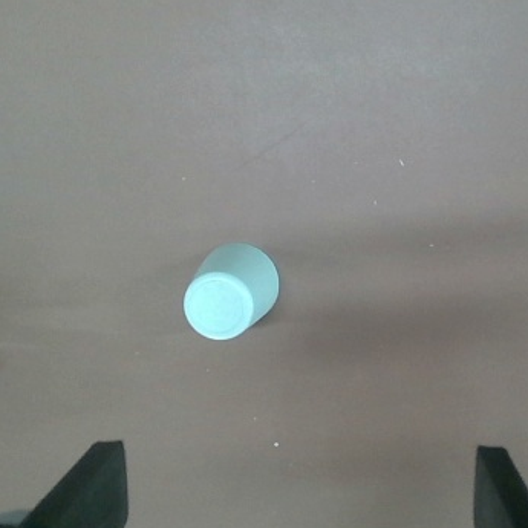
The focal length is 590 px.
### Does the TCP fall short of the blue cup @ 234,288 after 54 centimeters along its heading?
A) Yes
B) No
B)

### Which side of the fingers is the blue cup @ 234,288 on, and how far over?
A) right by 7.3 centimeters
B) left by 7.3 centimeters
B)

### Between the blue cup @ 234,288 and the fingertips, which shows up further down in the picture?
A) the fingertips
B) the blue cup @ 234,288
A)

